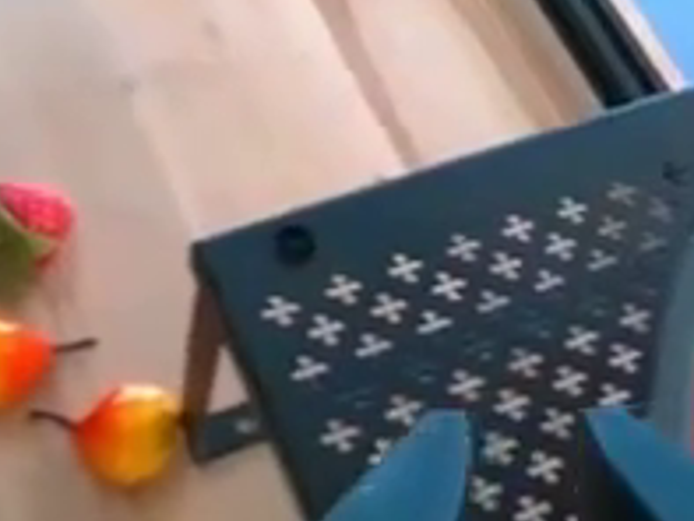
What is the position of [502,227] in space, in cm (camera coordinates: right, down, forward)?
(3.9, -0.8, 28.2)

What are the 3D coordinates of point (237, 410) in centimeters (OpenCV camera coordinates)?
(-3.6, 5.1, 39.2)

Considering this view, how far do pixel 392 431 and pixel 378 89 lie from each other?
0.241m

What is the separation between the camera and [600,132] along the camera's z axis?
30.1 cm

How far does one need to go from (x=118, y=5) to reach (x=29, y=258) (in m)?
0.131

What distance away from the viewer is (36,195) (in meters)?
0.391

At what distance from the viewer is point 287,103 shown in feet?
1.499

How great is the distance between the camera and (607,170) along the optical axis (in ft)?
0.967

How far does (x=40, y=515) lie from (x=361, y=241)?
0.526ft

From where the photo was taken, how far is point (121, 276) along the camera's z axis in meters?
0.411

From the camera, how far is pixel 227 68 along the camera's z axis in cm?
46.1

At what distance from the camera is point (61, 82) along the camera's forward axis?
0.446 metres

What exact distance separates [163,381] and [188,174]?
85 mm

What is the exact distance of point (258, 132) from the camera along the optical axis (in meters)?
0.448

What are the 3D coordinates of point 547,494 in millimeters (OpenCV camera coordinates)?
(45, 51, 249)

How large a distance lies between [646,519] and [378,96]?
39.5 centimetres

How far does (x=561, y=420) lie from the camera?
0.260 m
